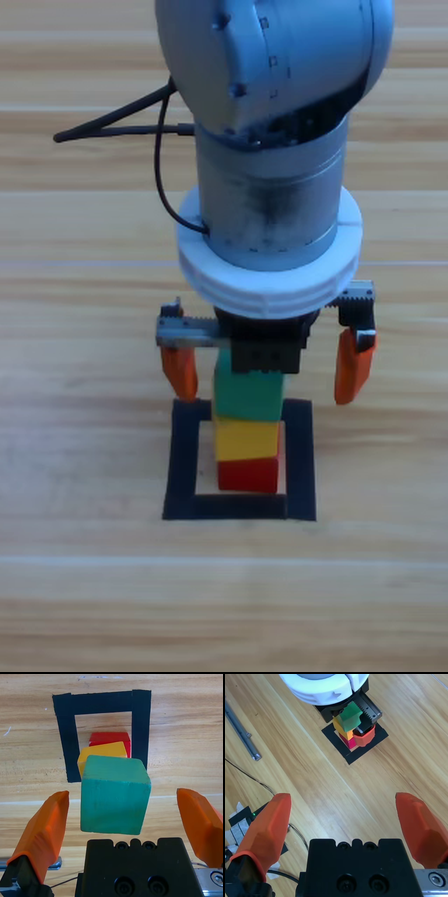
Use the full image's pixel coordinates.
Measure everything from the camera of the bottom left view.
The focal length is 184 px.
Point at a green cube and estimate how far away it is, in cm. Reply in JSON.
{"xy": [114, 795], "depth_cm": 10.0}
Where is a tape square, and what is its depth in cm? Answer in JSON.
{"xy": [66, 739], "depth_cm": 21.1}
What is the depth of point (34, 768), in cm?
22.9
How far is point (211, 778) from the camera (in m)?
0.24
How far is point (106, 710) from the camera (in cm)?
19.6
